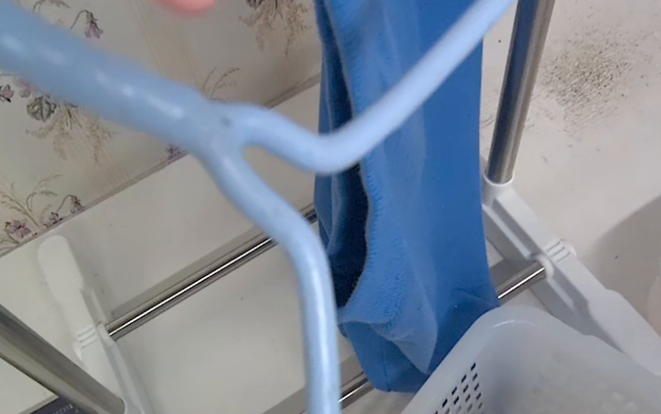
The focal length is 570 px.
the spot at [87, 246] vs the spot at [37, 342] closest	The spot at [37, 342].
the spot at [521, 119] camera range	44.2 cm.
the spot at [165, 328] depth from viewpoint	51.6 cm.
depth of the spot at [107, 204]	61.2 cm.
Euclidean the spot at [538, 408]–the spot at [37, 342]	34.0 cm.
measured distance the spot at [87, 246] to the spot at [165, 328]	13.5 cm.
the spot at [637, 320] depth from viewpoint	42.9 cm.
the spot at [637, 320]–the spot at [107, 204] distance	51.0 cm.
